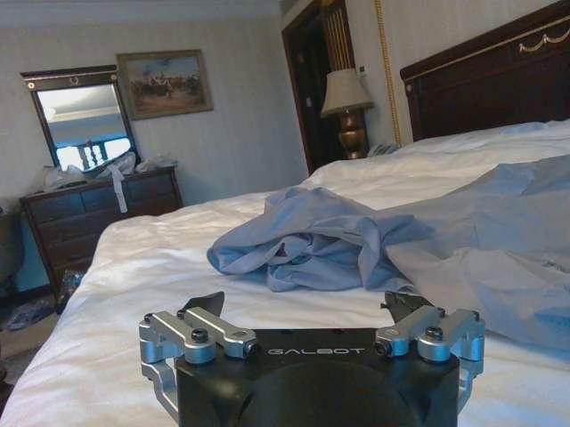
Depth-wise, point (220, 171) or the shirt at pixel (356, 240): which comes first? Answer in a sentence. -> It looks like the shirt at pixel (356, 240) is nearer.
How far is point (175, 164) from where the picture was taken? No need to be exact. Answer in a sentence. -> It's about 3.1 metres away.
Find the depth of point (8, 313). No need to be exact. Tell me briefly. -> Around 2.7 metres.
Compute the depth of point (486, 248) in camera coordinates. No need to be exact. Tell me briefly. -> Around 0.4 metres.
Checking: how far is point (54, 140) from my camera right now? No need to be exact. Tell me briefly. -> About 3.1 metres.
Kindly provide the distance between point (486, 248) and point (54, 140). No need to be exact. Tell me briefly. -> ~3.6 metres
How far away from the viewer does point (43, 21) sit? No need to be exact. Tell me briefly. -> Close to 3.0 metres.
